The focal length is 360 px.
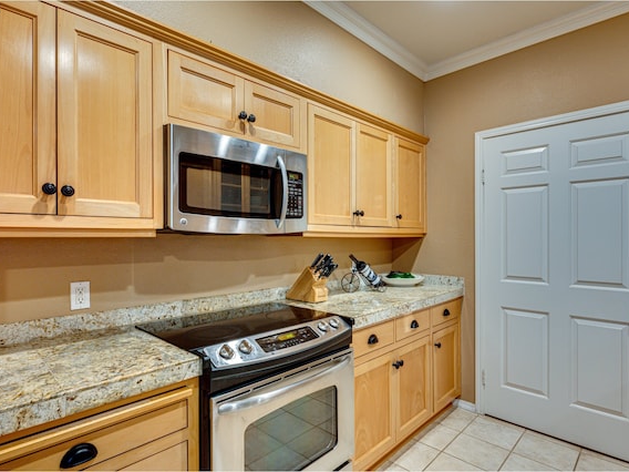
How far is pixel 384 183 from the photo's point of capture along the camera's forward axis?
104 inches

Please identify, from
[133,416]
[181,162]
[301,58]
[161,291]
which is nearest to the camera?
[133,416]

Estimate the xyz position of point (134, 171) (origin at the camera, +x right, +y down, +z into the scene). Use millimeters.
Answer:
(-692, -248, 1374)

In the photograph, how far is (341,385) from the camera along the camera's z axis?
170cm

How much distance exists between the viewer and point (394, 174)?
9.05 ft

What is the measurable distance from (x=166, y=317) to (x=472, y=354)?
232 cm

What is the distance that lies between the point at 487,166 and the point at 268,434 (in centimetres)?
241

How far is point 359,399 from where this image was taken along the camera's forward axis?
6.20ft

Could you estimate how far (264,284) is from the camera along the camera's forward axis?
2.20 metres

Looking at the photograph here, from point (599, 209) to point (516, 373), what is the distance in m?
1.25

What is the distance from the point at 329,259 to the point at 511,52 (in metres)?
2.10

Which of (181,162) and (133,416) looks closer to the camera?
(133,416)

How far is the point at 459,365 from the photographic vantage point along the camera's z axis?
2.91 meters

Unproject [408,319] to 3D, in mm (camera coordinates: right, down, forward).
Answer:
(571, 513, 2241)

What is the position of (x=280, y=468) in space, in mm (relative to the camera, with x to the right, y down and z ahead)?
(-138, 938, 1463)

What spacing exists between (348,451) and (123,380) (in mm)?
1196

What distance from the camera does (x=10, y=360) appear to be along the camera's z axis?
114cm

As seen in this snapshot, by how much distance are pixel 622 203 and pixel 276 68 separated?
2228 mm

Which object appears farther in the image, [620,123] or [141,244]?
[620,123]

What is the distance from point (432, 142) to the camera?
3.14 meters

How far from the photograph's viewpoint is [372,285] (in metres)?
2.61

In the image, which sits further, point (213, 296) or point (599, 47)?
point (599, 47)

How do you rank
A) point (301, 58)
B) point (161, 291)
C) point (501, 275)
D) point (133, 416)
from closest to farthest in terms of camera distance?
1. point (133, 416)
2. point (161, 291)
3. point (301, 58)
4. point (501, 275)
